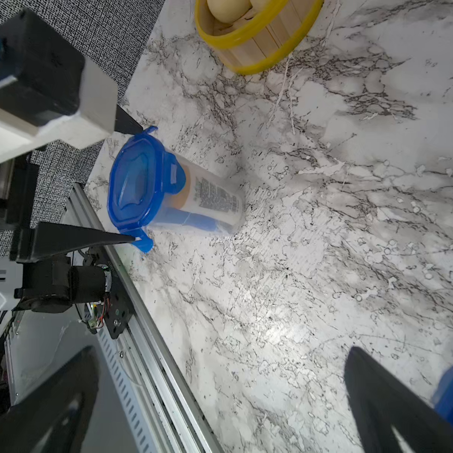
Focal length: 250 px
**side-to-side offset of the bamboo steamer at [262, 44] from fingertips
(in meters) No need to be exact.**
0.05 metres to the right, approximately.

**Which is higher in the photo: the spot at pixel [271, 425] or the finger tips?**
The finger tips are higher in the photo.

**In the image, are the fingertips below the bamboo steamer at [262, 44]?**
Yes.

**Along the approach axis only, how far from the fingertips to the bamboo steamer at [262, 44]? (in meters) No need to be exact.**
Around 0.30 metres forward.

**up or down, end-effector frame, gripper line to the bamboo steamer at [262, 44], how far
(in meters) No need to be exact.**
0.13 metres up in the tool frame.

